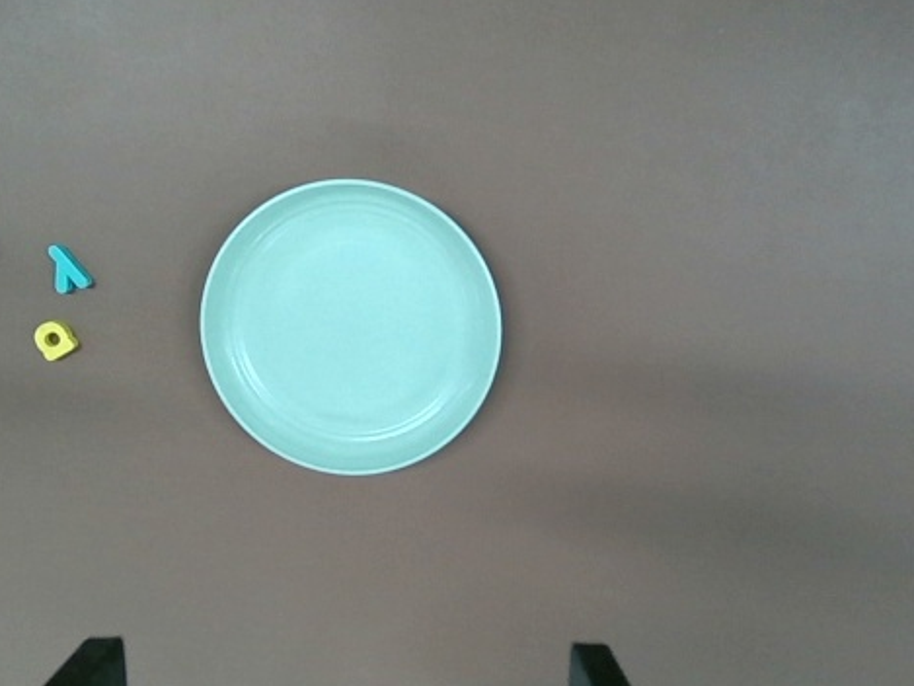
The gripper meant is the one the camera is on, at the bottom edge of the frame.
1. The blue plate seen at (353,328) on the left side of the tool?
Yes
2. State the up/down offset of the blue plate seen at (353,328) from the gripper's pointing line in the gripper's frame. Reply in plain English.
Jog 5.7 cm up.
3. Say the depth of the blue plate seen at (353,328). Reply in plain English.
The blue plate seen at (353,328) sits about 51.9 cm away.
